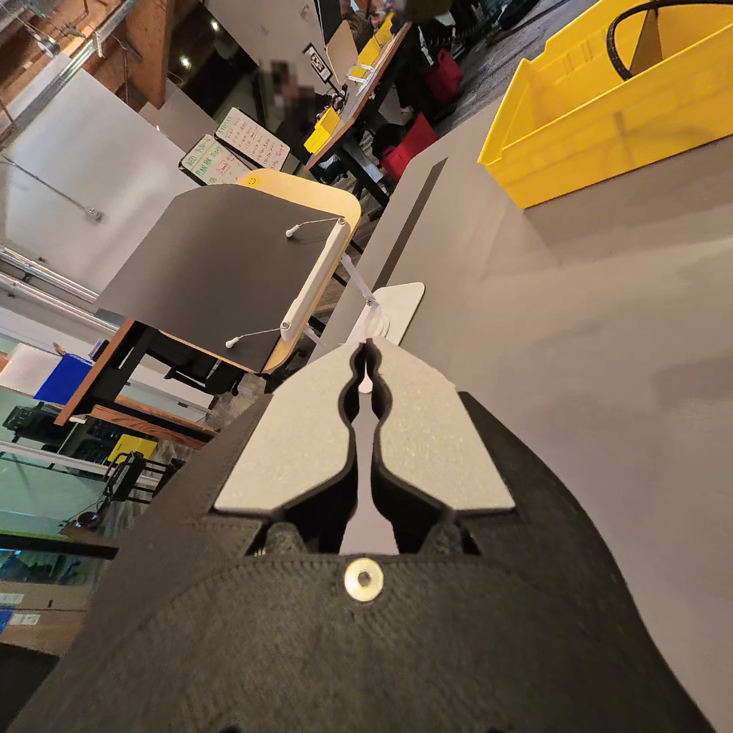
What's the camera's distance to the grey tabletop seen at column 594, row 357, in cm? Roughly 29.2 cm from the viewpoint.
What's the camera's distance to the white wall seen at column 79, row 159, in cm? Roughly 346.3 cm from the viewpoint.
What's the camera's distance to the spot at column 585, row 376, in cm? Roughly 29.0 cm from the viewpoint.
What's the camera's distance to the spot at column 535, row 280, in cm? Roughly 38.4 cm from the viewpoint.
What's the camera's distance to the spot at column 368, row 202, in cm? Roughly 328.7 cm from the viewpoint.
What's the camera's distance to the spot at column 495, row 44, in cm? Roughly 283.1 cm from the viewpoint.
